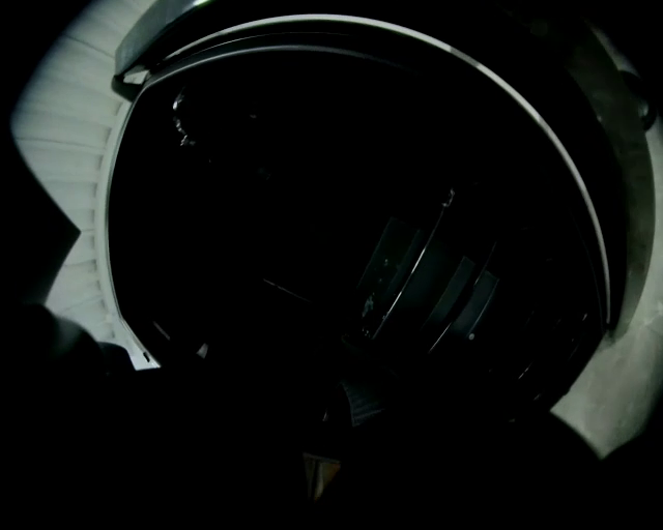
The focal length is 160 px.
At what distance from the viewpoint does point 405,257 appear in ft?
1.172

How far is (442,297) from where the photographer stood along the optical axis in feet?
1.203

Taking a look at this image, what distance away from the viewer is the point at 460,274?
34.7cm

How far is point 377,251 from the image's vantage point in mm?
363

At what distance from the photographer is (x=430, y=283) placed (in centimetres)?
36.6

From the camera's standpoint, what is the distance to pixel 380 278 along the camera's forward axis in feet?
1.245

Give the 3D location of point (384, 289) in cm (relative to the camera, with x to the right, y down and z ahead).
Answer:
(12.8, 7.2, 38.4)

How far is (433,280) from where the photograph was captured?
0.363m

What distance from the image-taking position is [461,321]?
385 millimetres

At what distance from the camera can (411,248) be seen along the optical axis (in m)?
0.348
